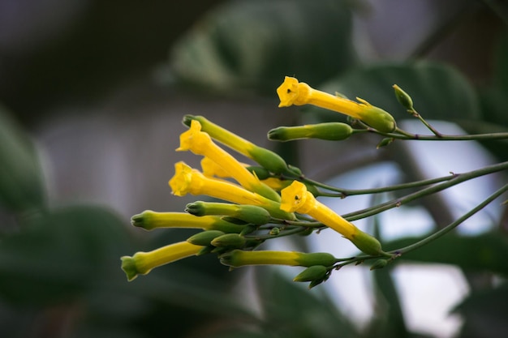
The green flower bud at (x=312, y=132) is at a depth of 274 mm.
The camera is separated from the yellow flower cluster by 268 mm.
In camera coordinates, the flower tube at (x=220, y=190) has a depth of 268 mm.
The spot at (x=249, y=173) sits 274 mm from the camera.
